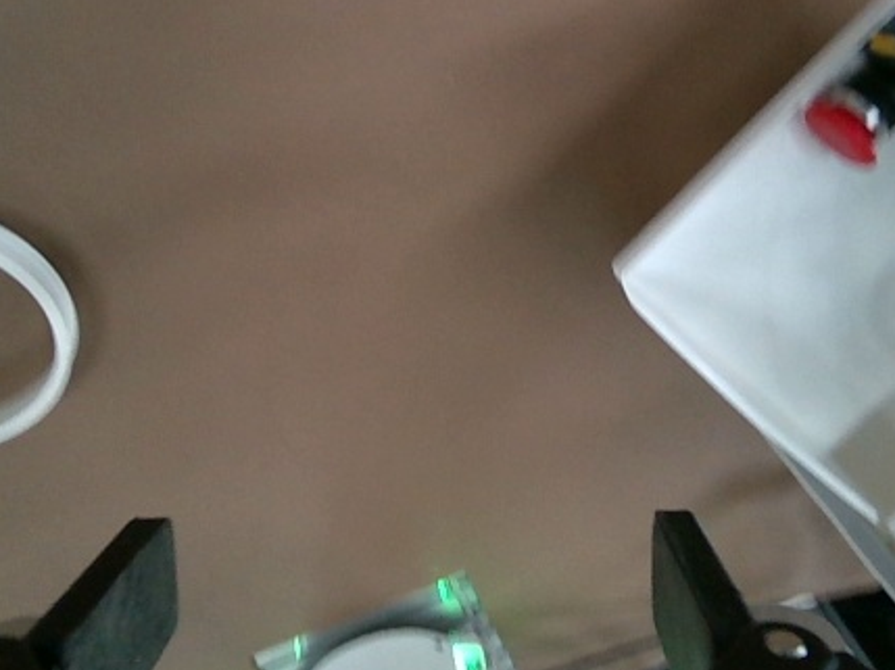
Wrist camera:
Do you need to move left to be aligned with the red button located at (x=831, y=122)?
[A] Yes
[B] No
[B]
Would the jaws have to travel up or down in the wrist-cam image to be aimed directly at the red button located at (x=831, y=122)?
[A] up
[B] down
[A]
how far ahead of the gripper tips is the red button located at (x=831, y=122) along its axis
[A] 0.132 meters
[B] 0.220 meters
[B]
